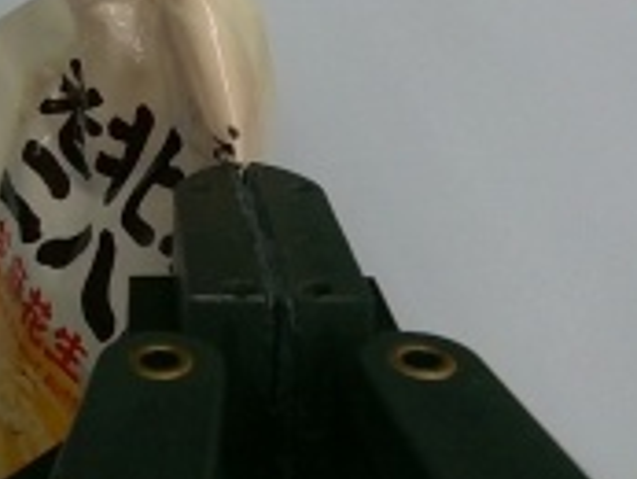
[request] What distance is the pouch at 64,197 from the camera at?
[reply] 12.2 centimeters.
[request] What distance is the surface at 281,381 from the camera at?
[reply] 8.0 centimeters.
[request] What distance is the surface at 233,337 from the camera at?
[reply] 7.9 centimeters.
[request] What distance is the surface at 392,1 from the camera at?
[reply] 35.8 centimeters.
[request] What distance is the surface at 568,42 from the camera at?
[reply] 38.6 centimeters.
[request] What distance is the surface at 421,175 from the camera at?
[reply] 31.1 centimeters.
